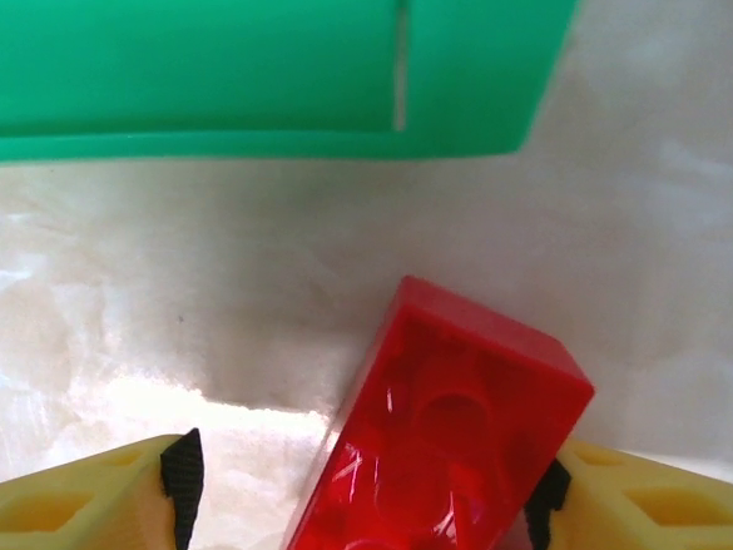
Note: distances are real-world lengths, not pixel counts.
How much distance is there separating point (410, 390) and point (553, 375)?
2.1cm

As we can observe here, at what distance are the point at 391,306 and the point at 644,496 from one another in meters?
0.048

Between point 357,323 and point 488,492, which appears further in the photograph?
point 357,323

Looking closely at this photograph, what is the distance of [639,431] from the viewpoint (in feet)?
0.327

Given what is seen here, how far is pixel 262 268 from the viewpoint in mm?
99

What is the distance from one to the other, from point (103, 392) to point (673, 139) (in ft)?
0.413

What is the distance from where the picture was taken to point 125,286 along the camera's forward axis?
0.102 meters

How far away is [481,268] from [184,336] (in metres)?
0.063

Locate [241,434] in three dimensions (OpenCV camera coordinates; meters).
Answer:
(-0.028, 0.035, 0.109)

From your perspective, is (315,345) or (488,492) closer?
(488,492)

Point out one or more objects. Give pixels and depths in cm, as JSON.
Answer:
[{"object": "red lego", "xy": [456, 444], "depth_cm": 7.8}, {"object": "green container", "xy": [244, 80], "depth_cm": 5.4}]

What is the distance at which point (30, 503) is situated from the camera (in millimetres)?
68

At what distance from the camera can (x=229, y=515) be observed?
4.53 inches

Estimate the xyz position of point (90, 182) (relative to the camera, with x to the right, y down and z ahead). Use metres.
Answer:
(-0.056, -0.019, 0.097)

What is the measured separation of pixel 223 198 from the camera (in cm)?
9.6

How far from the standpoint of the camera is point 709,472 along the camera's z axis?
10.1cm

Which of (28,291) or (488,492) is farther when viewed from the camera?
(28,291)

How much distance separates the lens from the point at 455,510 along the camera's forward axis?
8.1cm
